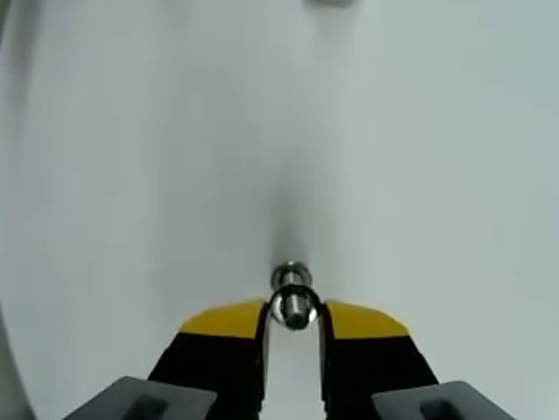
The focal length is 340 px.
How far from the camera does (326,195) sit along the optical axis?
174 mm

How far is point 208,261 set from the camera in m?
0.18

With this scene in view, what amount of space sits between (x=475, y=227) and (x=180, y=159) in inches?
6.66

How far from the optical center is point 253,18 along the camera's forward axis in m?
0.17

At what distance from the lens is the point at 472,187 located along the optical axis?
0.17 metres

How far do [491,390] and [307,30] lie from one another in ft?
0.88

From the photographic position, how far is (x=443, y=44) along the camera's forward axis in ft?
0.56

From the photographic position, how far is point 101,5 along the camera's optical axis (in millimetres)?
166

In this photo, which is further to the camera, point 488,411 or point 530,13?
point 530,13

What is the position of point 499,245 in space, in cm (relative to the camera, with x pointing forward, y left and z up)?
(17.8, -13.3, -2.7)

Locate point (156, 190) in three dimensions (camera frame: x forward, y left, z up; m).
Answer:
(0.173, 0.065, 0.009)

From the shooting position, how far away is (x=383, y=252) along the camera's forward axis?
17.7 centimetres

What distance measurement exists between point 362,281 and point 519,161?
4.83 inches

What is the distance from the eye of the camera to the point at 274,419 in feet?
0.60

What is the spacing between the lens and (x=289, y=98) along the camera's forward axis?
0.560ft

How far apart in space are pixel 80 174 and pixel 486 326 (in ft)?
0.86

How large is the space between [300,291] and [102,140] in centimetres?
13.3

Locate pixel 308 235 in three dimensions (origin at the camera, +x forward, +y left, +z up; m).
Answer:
(0.176, -0.015, -0.013)

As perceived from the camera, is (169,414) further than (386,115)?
No

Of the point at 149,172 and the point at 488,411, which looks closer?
the point at 488,411

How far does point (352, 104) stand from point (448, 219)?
8.3 cm
